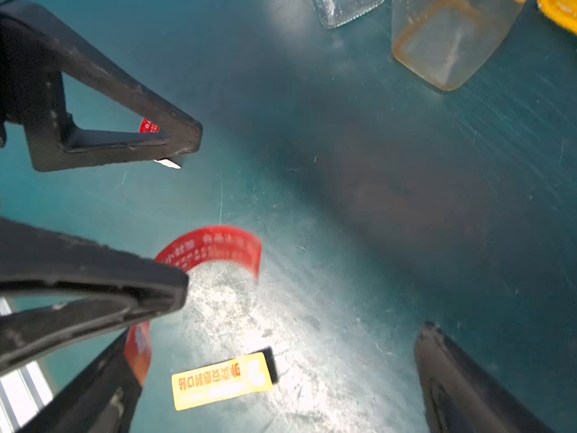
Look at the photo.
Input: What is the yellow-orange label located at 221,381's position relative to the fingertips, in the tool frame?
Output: Expressed in the hand's own frame, the displacement to the yellow-orange label located at 221,381 is 0.037 meters left, 0.123 meters down and 0.062 meters forward.
